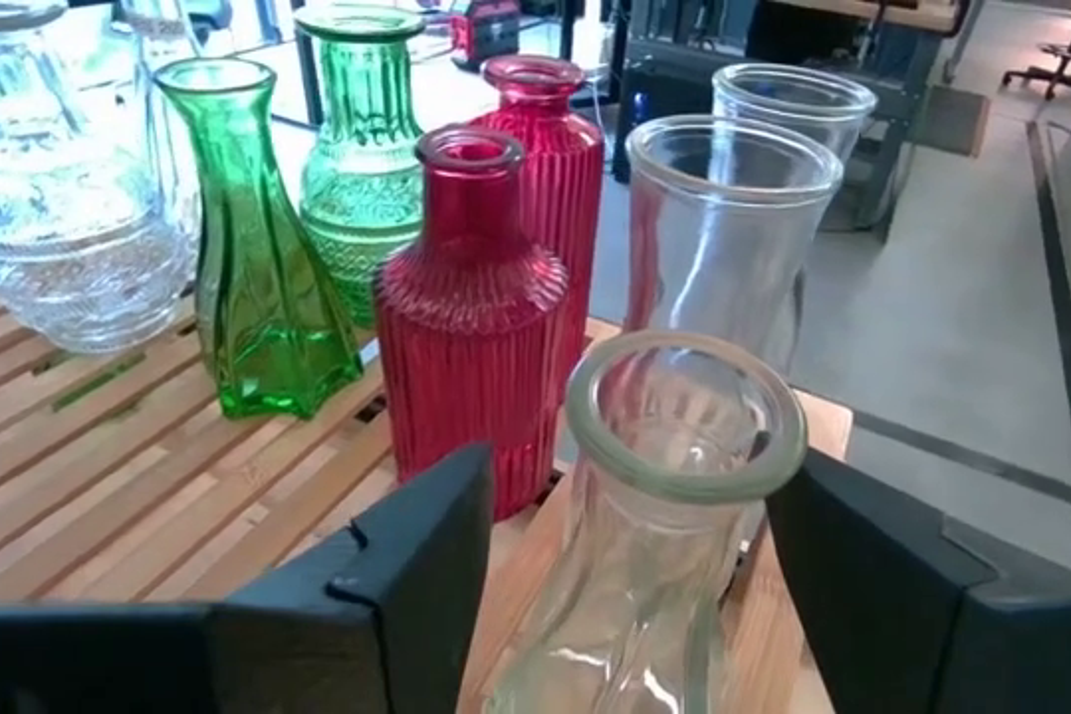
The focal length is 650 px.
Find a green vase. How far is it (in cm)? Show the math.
Position in the image: (272, 320)
Endpoints: (206, 60), (294, 412)
Span in the image = sqrt((294 - 206)**2 + (412 - 60)**2) = 363 px
Actual span ~ 13.1 cm
Distance = focal length * actual span / span in the image = 650 * 13.1 / 363 = 23.5 cm
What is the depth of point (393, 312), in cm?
18.1
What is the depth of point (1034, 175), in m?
3.591
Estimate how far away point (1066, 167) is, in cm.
374.5
